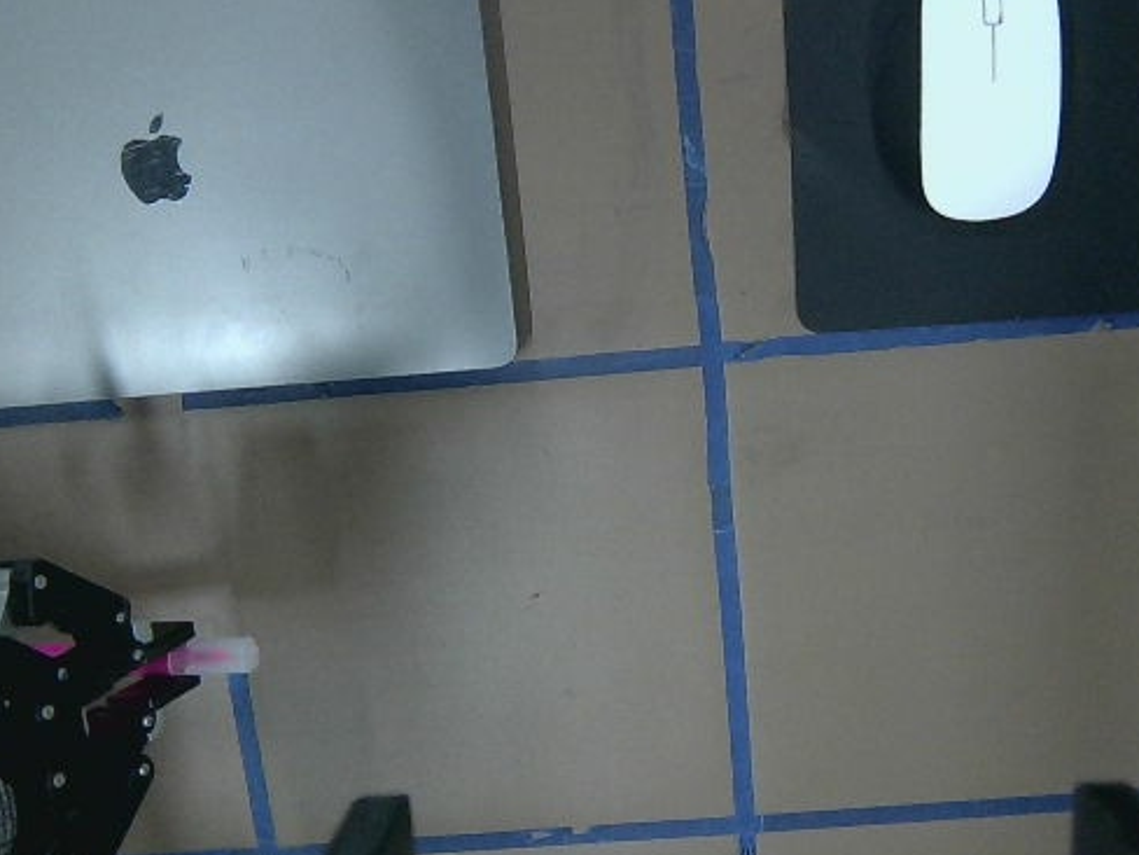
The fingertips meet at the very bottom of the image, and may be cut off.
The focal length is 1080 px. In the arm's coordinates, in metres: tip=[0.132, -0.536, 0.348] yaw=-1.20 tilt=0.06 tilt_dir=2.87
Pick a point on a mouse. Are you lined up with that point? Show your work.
Mouse: pixel (990, 3)
Going straight down, the gripper lands at: (711, 439)
Offset right in the image ≈ 0.117 m
Offset up in the image ≈ 0.188 m
Image right, in the arm's axes = (cos(yaw), sin(yaw)) = (cos(-1.20), sin(-1.20)) = (0.362, -0.932)
Image up, in the arm's axes = (-sin(yaw), cos(yaw)) = (0.932, 0.362)
Move = offset right * image right + offset up * image up = 0.117 * (0.362, -0.932) + 0.188 * (0.932, 0.362) = (0.218, -0.041) m
Goal = tip + move = (0.132, -0.536) + (0.218, -0.041) = (0.350, -0.577) m
Distance to move = sqrt(0.218^2 + (-0.041)^2) = 0.222 m
Lined up (within 0.02 m)? 0.222 >= 0.02, so no
